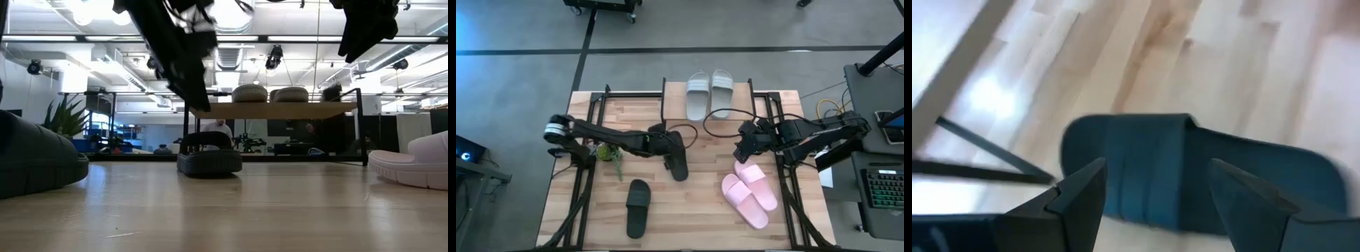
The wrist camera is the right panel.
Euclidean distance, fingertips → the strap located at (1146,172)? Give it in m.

0.085m

